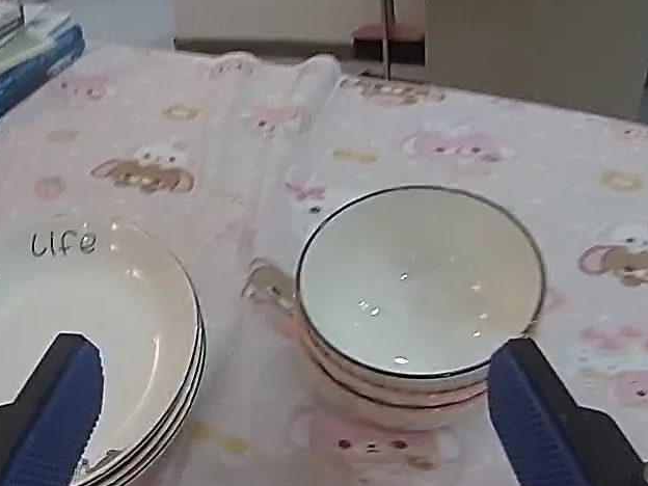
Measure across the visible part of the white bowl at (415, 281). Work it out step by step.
Real size ≈ 11.7 cm
Edges: (297, 272), (543, 297)
Size in pixels = sqrt((543 - 297)^2 + (297 - 272)^2) = 247 px
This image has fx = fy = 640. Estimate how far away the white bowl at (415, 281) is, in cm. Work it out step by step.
Depth = focal length * real size / size in pixels = 640 * 11.7 / 247 = 30.3 cm
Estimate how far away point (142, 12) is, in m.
2.570
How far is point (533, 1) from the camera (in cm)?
123.3
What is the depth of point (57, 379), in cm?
9.7
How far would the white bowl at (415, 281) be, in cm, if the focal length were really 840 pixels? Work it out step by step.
Depth = focal length * real size / size in pixels = 840 * 11.7 / 247 = 39.8 cm
